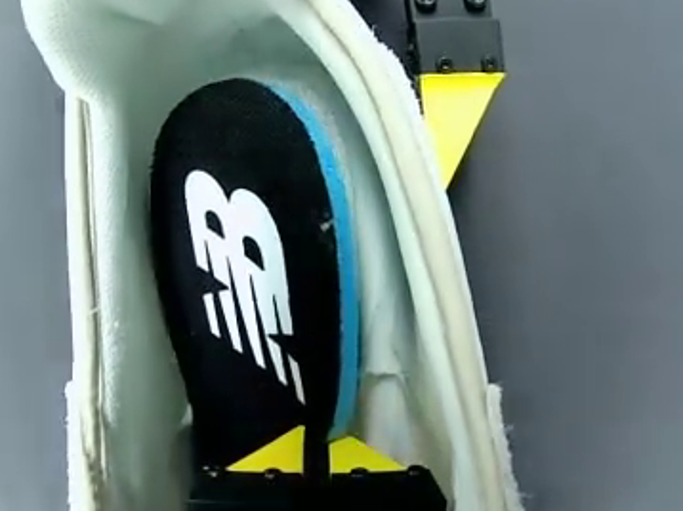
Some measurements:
camera-to-spot at 584,121 distance (cm)	12.7
camera-to-spot at 640,424 distance (cm)	12.2
camera-to-spot at 582,395 distance (cm)	12.8
camera-to-spot at 6,271 distance (cm)	17.9
camera-to-spot at 584,126 distance (cm)	12.7
